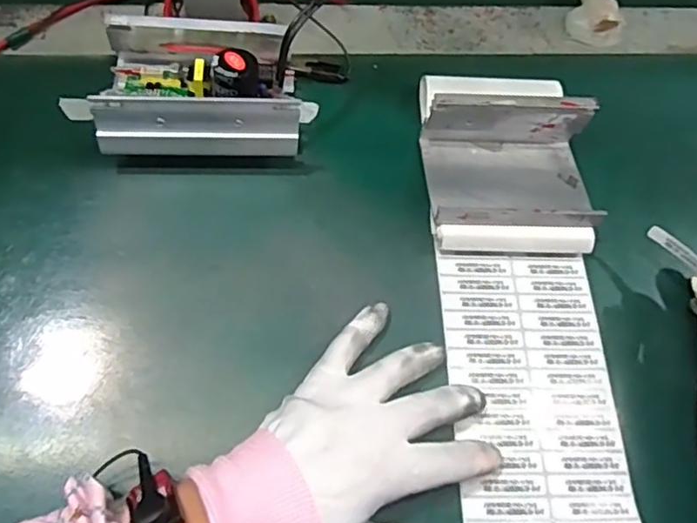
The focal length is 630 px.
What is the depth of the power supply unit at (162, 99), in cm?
43.9
